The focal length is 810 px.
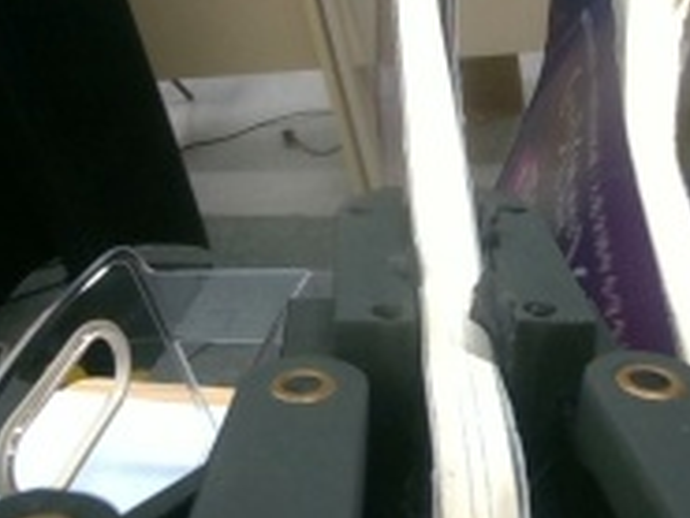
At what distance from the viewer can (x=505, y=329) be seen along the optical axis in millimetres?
79

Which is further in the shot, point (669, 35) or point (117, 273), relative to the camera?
point (117, 273)

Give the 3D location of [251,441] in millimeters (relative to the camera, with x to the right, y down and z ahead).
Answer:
(-7, 14, 64)

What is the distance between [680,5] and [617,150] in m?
0.06

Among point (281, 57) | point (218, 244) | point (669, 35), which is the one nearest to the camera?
point (669, 35)

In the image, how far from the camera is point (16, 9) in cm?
124.7

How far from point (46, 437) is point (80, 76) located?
0.97 m

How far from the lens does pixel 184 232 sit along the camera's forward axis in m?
1.50

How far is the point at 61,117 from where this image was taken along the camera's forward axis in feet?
4.48

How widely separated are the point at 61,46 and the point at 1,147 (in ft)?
0.77

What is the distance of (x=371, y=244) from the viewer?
0.303 ft

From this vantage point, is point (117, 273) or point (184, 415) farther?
point (184, 415)

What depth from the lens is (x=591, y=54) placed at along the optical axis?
0.18m

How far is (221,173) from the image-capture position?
208.7cm

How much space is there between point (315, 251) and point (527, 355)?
1.65 meters

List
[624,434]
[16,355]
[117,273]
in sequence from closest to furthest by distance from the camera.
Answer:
[624,434], [16,355], [117,273]

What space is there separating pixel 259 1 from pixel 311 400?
5.310ft

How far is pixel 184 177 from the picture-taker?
1418mm

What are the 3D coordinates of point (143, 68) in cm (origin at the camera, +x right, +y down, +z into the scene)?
(-32.4, -30.7, 129.2)

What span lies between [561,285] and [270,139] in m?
2.13

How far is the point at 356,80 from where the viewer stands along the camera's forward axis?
1652 mm

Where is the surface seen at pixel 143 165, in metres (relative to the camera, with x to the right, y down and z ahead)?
(-0.350, -0.164, 1.411)

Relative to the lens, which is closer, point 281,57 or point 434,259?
point 434,259
